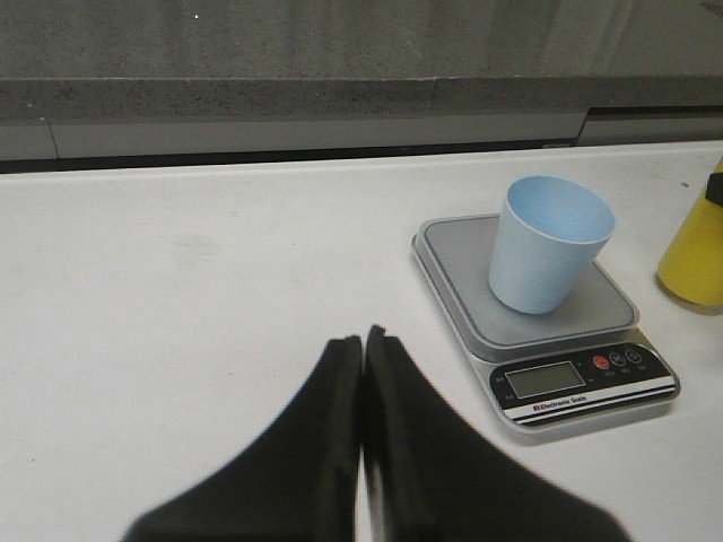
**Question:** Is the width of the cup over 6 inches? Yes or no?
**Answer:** no

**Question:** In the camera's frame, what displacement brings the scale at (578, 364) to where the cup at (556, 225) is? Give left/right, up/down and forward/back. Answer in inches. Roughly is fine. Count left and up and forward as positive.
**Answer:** [+0, +4, +1]

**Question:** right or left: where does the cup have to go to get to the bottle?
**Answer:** right

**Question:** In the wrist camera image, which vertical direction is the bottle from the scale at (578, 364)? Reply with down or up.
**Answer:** up

